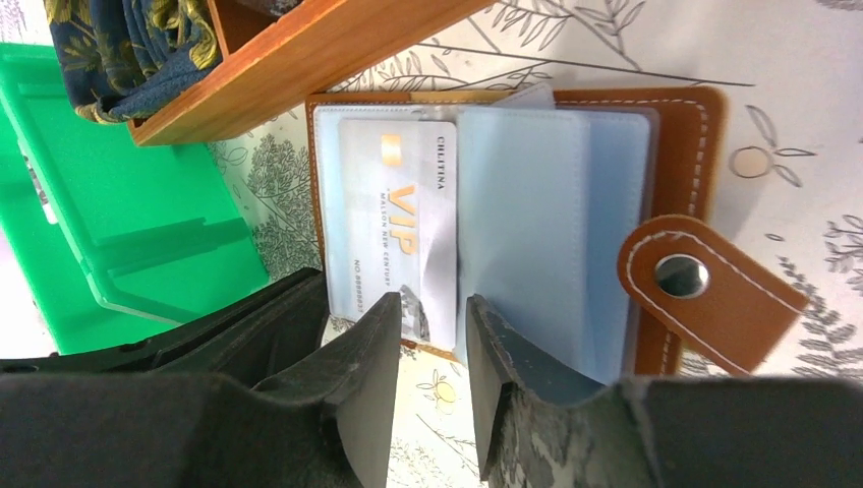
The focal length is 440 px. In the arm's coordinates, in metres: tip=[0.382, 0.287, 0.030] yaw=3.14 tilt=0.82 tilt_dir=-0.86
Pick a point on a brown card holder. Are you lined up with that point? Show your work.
Brown card holder: at (690, 106)
Going straight down, the gripper lands at: (450, 293)
Gap right in the image: about 0.066 m
Gap up in the image: about 0.063 m
Image right, in the arm's axes = (cos(yaw), sin(yaw)) = (cos(3.14), sin(3.14)) = (-1.000, 0.002)
Image up, in the arm's axes = (-sin(yaw), cos(yaw)) = (-0.002, -1.000)
Move = gap right * image right + gap up * image up = 0.066 * (-1.000, 0.002) + 0.063 * (-0.002, -1.000) = (-0.066, -0.063) m
Goal = tip + move = (0.382, 0.287) + (-0.066, -0.063) = (0.316, 0.224) m
Length of the move = sqrt((-0.066)^2 + (-0.063)^2) = 0.091 m
Lined up (within 0.02 m)? 0.091 >= 0.02, so no
